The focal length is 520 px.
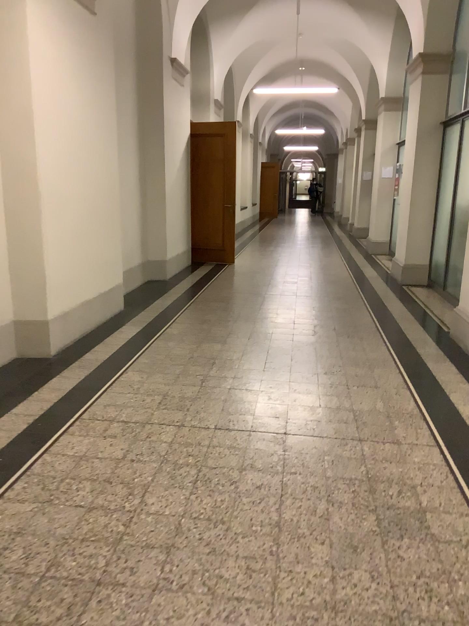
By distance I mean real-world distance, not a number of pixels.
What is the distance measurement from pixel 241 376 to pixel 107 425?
112 cm

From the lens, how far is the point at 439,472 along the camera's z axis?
2.52 m

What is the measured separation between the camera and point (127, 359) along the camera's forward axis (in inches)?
157

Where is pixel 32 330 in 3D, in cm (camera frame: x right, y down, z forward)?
(-156, 19, 400)

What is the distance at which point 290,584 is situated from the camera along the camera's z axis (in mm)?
1785

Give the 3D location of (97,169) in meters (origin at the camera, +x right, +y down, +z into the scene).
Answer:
(-1.27, -1.29, 4.86)

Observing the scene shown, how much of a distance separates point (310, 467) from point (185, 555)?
0.85 m

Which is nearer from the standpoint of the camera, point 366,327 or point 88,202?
point 88,202

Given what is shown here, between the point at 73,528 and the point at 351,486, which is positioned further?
the point at 351,486

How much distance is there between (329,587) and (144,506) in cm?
83

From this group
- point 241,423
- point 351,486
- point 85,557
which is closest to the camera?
point 85,557

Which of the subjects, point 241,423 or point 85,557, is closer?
point 85,557

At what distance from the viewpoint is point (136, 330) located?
4695 millimetres

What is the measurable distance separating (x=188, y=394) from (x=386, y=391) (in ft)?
4.36

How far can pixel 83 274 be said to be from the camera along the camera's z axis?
184 inches

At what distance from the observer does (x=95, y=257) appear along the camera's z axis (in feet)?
16.2

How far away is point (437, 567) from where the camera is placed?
1885mm

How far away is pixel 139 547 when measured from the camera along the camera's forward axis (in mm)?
1941

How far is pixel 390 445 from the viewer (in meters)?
2.76

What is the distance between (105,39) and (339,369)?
12.5 feet

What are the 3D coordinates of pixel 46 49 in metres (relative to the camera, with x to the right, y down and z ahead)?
(-1.35, -1.86, 3.75)

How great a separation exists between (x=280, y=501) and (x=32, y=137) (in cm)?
296

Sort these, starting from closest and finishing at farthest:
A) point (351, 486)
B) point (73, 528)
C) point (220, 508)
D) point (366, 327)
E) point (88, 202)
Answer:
point (73, 528)
point (220, 508)
point (351, 486)
point (88, 202)
point (366, 327)
